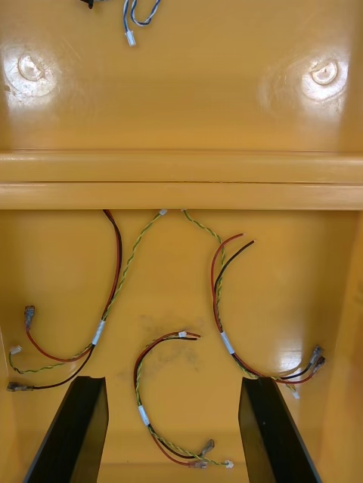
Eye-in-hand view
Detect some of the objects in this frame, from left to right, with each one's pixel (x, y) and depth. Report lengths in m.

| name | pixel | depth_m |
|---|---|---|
| red black wire harness | [88, 351] | 0.261 |
| blue white twisted cable | [129, 36] | 0.199 |
| red black wire harness | [179, 456] | 0.293 |
| yellow plastic bin | [246, 117] | 0.216 |
| red black wire harness | [317, 360] | 0.268 |

